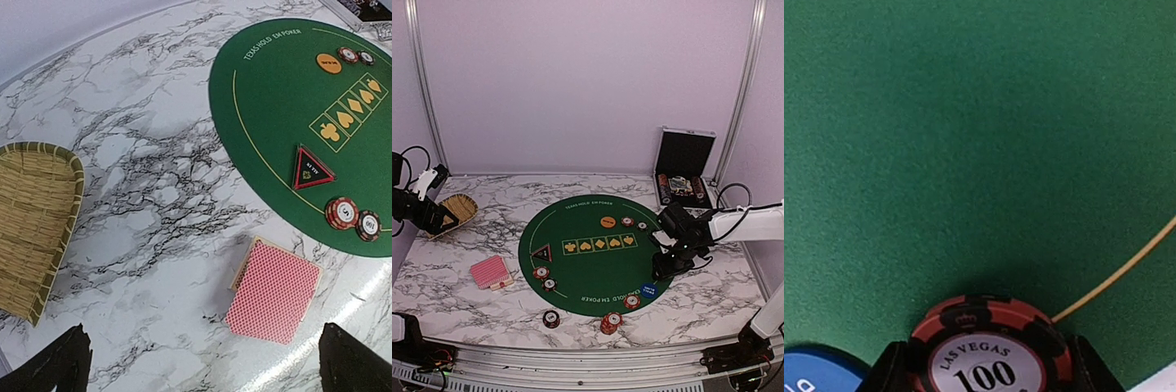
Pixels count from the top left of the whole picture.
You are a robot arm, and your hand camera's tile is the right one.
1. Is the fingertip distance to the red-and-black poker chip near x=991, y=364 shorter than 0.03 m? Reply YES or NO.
YES
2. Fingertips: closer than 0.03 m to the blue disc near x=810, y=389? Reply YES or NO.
NO
